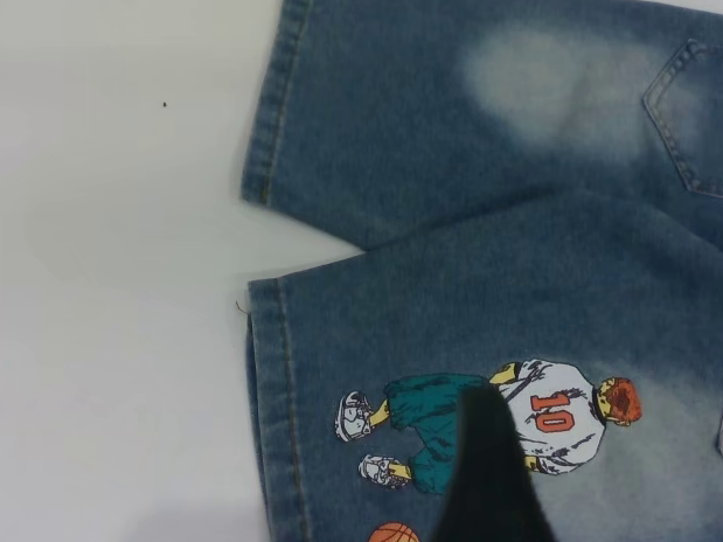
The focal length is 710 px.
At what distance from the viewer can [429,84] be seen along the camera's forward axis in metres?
0.394

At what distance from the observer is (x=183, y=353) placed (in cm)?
33.9

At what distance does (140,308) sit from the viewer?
34.5cm

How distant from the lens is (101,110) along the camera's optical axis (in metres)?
0.373

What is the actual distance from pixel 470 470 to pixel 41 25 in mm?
374

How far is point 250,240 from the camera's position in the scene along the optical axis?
0.359 metres

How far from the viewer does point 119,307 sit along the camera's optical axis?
34.3 centimetres

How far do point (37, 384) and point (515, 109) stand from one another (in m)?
0.281

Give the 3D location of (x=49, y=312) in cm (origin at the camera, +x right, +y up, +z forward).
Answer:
(-14.5, -1.9, 33.7)

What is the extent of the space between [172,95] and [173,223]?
0.072 metres

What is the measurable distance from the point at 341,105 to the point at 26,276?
0.177 metres

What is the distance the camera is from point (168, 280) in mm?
351

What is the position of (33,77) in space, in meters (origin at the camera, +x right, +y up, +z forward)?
(-0.168, 0.099, 0.373)

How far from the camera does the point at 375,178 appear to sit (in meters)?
0.367

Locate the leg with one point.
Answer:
(327, 303)
